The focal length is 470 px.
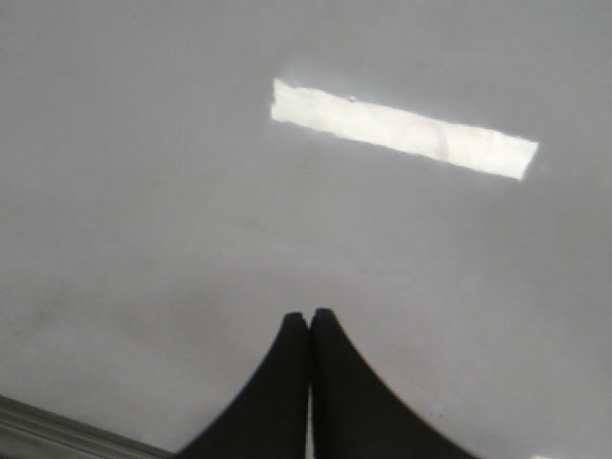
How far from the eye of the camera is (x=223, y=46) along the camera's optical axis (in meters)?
0.221

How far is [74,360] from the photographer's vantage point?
184 millimetres

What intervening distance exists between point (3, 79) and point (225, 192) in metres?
0.116

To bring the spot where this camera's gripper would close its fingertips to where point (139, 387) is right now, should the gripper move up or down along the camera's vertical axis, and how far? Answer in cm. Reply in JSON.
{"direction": "down", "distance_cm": 3.3}

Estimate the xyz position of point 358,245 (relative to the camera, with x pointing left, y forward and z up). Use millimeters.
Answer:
(-20, 196, -11)

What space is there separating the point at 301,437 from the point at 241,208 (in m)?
0.139

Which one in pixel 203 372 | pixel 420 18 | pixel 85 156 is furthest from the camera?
pixel 420 18

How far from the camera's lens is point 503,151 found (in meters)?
0.209

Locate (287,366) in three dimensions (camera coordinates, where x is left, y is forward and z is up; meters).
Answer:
(0.004, 0.088, -0.028)

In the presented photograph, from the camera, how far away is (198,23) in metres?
0.224

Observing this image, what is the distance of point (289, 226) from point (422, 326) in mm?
68

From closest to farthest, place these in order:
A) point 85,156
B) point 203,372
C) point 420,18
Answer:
point 203,372 < point 85,156 < point 420,18

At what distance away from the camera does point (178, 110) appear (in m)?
0.211

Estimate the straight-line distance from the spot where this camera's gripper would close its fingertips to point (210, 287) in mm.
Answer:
84

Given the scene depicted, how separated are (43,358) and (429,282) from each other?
156 mm

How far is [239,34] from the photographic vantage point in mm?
223

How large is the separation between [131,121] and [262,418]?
172mm

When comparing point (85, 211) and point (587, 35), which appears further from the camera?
point (587, 35)

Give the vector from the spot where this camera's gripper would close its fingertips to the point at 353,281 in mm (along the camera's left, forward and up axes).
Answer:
(-17, 75, 6)

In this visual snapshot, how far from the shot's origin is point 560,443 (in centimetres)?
17.6

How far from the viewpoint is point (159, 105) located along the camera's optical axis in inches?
8.35

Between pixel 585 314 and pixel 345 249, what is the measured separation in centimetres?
9.9

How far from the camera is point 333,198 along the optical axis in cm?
20.2

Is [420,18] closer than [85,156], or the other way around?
[85,156]

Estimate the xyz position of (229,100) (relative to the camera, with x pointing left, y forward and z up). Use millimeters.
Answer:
(37, 213, 54)

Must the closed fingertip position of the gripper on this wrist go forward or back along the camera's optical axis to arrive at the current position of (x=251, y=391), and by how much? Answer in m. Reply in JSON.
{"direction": "back", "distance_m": 0.037}
